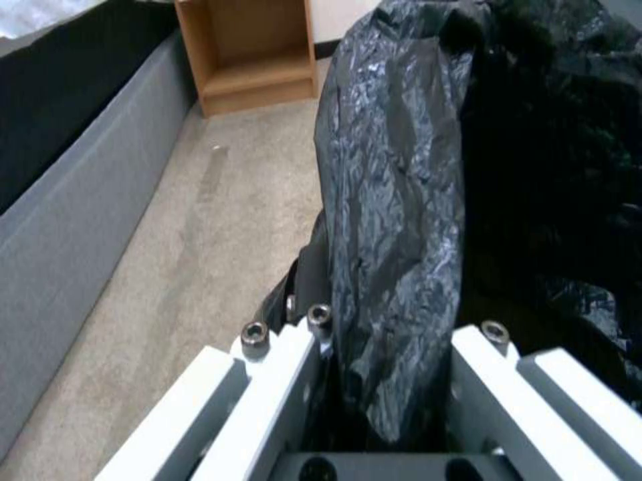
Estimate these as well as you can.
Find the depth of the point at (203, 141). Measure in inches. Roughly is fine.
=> 39
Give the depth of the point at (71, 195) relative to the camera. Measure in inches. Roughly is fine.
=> 23
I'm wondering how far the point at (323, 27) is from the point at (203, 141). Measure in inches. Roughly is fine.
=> 25
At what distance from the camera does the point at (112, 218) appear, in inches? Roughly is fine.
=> 27
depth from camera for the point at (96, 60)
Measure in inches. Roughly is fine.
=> 28
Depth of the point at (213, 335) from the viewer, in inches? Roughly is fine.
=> 21
